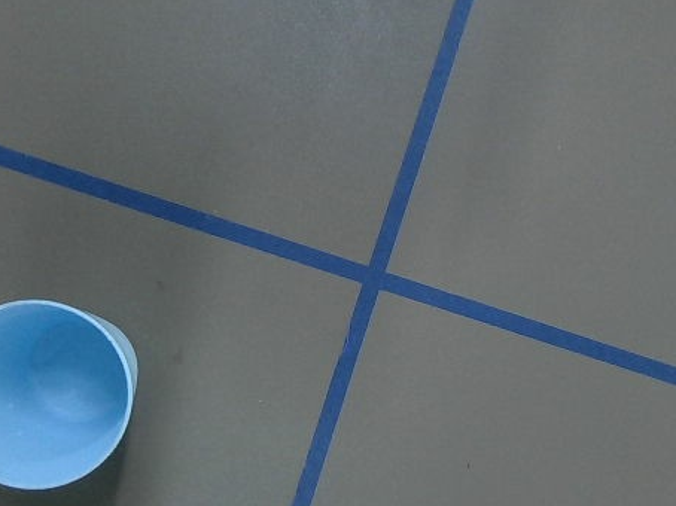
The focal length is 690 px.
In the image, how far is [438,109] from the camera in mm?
392

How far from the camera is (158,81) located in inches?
14.64

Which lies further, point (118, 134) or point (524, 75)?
point (524, 75)

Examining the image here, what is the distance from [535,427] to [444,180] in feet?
0.49

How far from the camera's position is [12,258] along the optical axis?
35.8cm

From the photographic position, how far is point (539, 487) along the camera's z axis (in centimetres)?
39.1

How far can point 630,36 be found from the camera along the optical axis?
0.41m

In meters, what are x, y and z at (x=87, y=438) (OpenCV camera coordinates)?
(-0.124, 0.092, 0.333)

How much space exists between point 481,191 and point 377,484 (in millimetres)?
175

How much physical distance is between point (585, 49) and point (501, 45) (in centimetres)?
5.1

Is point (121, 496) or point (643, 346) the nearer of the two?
point (121, 496)

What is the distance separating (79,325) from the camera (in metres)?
0.36

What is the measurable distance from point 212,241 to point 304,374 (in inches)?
3.48

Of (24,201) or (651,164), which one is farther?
(651,164)

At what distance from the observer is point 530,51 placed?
40.1 cm

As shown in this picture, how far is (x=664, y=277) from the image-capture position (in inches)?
16.03

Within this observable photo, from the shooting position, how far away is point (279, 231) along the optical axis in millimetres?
377

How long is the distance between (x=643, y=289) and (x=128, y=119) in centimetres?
30.7

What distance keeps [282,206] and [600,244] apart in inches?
7.30

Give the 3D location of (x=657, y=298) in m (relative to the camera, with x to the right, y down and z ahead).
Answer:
(0.187, 0.027, 0.406)

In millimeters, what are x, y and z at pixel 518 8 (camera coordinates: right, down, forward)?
(103, -139, 401)
